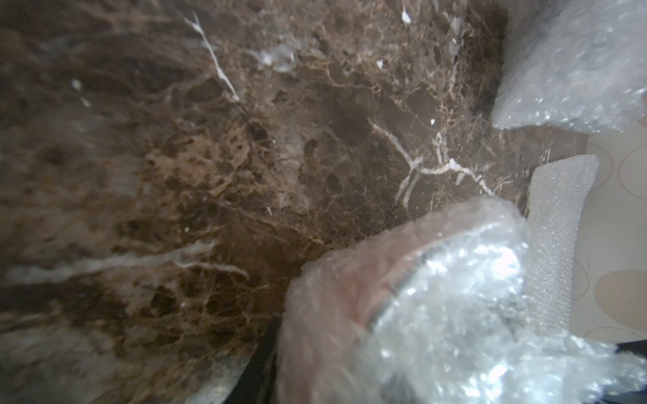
Question: camera distance: the spot at pixel (342, 26) less than the spot at pixel (82, 369)?
Answer: No.

Question: Estimate, in the real 3D scene, the distance from the spot at pixel (82, 369) to the spot at pixel (75, 162). (Unit: mm)
Answer: 57mm.

Question: i need the depth for the spot at pixel (126, 272)
(Unit: mm)
Answer: 69mm.

Question: what is distance of the spot at pixel (75, 162) to the camera
(Unit: mm)
Answer: 60mm.

Question: How far from the camera would you say the spot at pixel (87, 372) is? (Unit: mm)
Answer: 67mm.

Question: Distance from the spot at pixel (87, 372) to the spot at pixel (342, 26)? (Unit: mm)
Answer: 148mm.

Question: how far the spot at pixel (126, 272) from the spot at pixel (357, 315)
(Unit: mm)
Answer: 71mm.

Question: Range to the spot at pixel (357, 315)? (Unit: mm)
Answer: 65mm.

